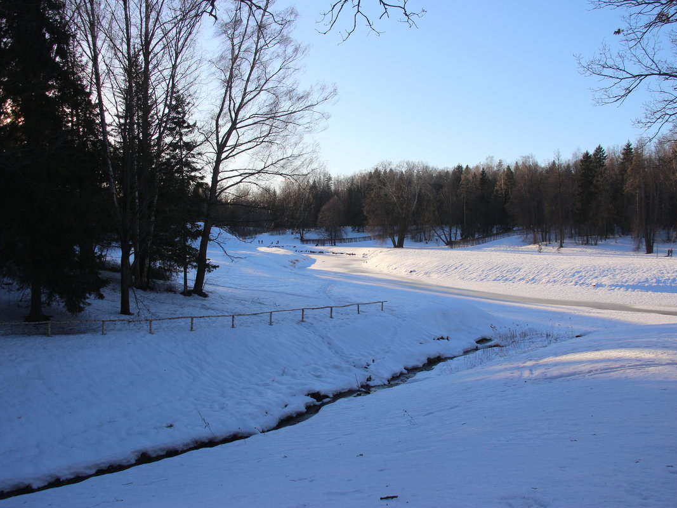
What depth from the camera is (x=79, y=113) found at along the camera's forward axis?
1361cm

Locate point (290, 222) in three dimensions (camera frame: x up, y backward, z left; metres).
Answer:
(1.53, -20.92, 2.38)

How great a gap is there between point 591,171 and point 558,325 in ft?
189

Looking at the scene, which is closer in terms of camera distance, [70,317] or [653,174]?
[70,317]

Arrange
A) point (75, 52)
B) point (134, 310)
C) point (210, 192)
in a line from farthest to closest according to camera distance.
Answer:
point (210, 192) → point (134, 310) → point (75, 52)

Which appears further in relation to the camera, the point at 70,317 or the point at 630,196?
the point at 630,196

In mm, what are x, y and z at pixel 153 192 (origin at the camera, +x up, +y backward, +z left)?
(2259, -15658, 6837)

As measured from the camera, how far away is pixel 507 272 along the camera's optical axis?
37.0 metres

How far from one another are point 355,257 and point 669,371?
5640 centimetres

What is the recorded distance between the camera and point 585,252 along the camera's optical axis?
50657mm

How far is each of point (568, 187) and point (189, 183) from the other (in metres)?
62.4

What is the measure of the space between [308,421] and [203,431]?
240 centimetres

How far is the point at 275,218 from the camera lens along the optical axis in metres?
20.0

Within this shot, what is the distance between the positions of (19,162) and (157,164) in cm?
488

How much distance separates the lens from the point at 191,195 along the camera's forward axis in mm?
21701

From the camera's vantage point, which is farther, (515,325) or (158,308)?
(515,325)

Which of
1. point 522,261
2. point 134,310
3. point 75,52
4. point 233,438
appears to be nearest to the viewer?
point 233,438

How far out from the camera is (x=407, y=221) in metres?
70.1

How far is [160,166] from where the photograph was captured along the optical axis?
15374 mm

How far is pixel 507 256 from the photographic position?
41.9 m

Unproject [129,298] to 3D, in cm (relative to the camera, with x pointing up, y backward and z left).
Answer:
(-175, -1673, 830)

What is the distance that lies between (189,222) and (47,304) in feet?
25.4

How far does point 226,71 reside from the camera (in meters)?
19.7
